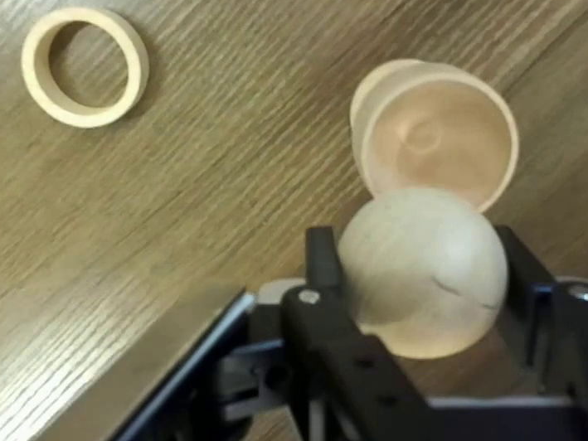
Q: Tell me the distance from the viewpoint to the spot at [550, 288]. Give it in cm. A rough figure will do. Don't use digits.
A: thirteen centimetres
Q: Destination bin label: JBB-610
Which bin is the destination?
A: The destination bin is JBB-610.
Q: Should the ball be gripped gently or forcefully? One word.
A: Gently
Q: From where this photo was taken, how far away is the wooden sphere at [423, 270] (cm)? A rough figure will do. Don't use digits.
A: fourteen centimetres
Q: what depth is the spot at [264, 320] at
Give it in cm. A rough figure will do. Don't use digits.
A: thirteen centimetres
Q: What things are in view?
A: A pale ball held in a black gripper, a small open cup and a ring are in view over a wood-grain surface.
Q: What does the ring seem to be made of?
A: Light-coloured wood
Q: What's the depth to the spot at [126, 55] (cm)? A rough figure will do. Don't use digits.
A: twenty-one centimetres
